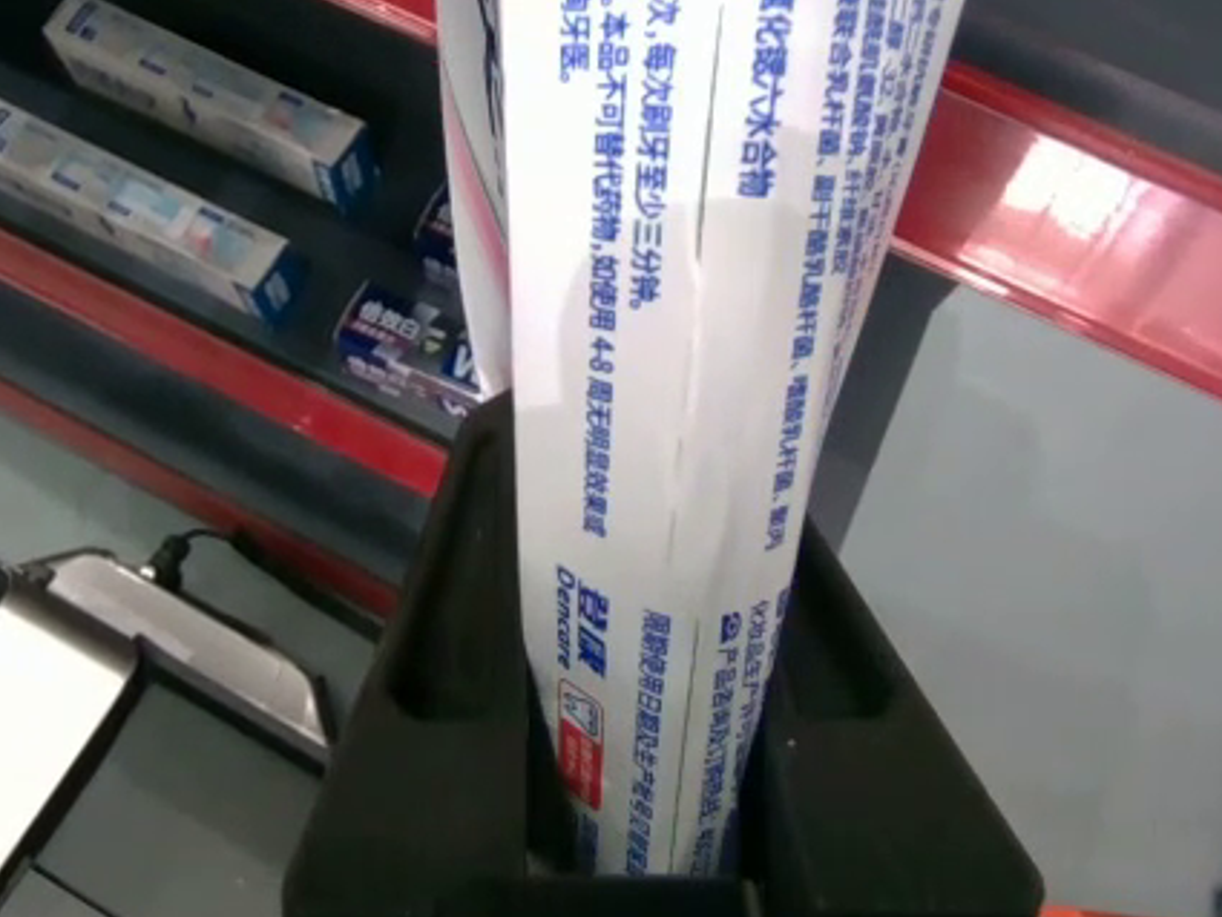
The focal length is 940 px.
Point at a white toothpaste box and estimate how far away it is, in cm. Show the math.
Location: (38, 162)
Endpoints: (109, 241), (142, 174)
Size in pixels = sqrt((142 - 109)^2 + (241 - 174)^2) = 75 px
Real size ≈ 5.0 cm
Depth = focal length * real size / size in pixels = 940 * 5.0 / 75 = 62.7 cm
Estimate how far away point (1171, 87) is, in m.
0.175
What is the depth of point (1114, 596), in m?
1.096
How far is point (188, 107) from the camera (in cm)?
63.8
